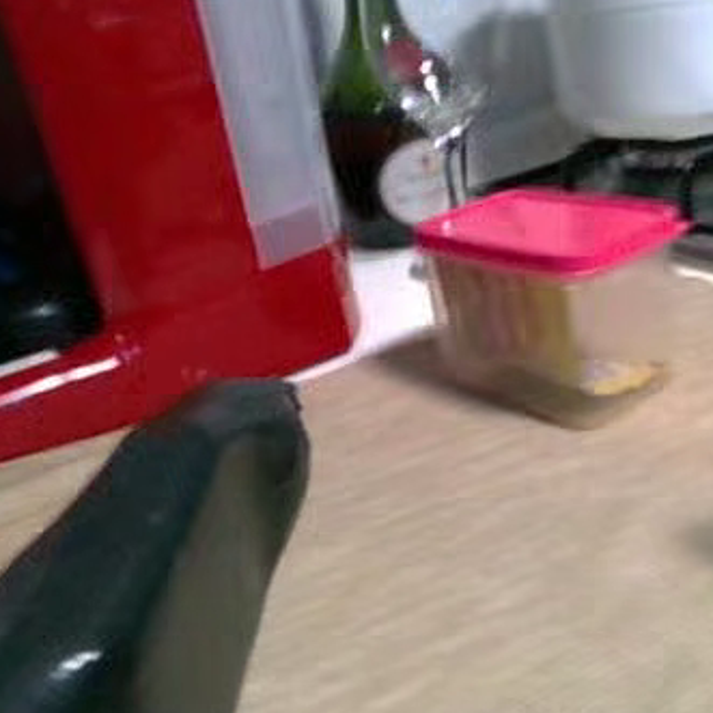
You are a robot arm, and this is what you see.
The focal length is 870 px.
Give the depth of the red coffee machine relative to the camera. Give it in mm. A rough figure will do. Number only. 365
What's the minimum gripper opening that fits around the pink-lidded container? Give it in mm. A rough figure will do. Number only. 89
